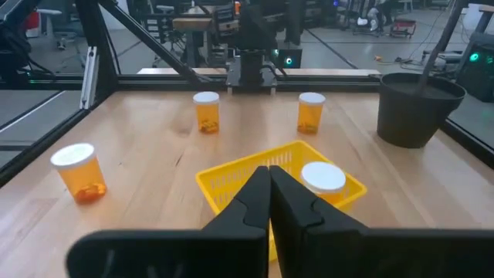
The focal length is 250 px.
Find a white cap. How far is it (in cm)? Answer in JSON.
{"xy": [323, 177], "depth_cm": 26.4}
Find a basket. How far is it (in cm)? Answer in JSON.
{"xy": [221, 180], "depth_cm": 29.7}
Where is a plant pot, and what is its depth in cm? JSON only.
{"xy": [412, 116], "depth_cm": 38.9}
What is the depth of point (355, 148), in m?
0.428
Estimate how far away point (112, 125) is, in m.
0.494
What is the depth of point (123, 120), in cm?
51.0
